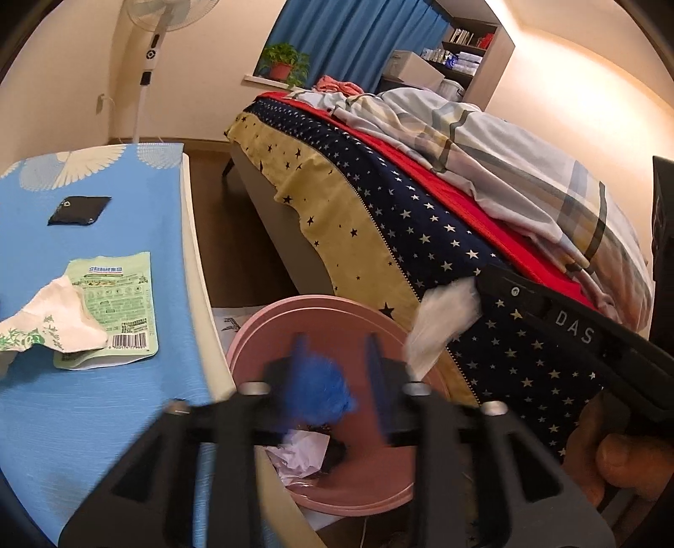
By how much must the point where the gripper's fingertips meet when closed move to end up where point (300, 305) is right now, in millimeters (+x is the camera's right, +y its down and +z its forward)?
(-43, 1, 171)

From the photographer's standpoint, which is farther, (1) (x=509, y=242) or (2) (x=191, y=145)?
(2) (x=191, y=145)

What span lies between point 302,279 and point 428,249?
0.312 m

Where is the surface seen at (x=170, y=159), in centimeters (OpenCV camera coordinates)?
(-28.7, -19.9, 34.8)

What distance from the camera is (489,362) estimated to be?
0.793ft

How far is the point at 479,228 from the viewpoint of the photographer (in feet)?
0.873

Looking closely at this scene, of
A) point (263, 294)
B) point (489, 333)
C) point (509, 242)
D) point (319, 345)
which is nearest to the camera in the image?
point (489, 333)

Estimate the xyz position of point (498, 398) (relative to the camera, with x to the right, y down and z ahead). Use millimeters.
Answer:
(181, 139, 227)

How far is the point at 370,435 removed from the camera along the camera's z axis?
36.0 centimetres

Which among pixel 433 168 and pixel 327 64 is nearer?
pixel 433 168

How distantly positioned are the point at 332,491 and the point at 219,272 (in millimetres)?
614

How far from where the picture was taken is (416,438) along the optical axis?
0.204ft

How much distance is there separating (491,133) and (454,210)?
0.224 meters

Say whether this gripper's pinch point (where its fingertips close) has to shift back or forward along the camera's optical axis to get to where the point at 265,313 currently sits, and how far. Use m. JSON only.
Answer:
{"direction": "forward", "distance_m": 0.134}

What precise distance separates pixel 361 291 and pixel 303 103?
0.627 m

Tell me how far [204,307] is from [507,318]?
287 mm

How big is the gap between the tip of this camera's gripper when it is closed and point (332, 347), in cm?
23.2

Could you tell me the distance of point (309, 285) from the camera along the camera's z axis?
0.517 meters

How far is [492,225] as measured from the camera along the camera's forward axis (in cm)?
29.5

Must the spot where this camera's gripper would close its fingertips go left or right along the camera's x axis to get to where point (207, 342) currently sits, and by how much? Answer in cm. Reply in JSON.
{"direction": "left", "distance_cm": 9.5}

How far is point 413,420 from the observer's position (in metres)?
0.067

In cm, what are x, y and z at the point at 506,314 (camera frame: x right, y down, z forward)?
(17.4, 4.0, 22.3)

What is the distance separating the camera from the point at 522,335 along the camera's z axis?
21.2 cm

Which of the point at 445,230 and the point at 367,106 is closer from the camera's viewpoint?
the point at 445,230

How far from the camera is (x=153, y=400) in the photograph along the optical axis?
0.123 metres

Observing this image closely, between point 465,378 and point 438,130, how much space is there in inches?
17.36

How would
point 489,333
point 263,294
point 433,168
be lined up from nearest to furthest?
point 489,333, point 433,168, point 263,294
